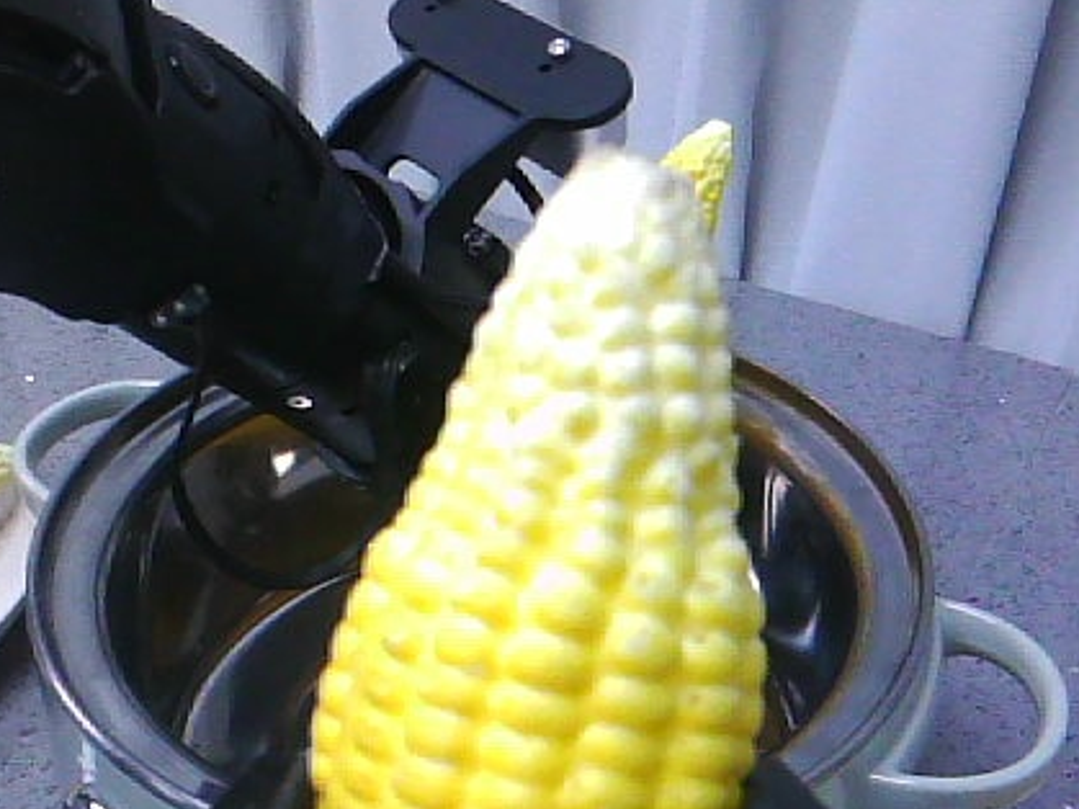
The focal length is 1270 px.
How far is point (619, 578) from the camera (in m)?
0.102
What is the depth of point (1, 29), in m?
0.194
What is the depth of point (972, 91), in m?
0.612
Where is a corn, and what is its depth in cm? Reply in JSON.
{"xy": [536, 720], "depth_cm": 10.1}
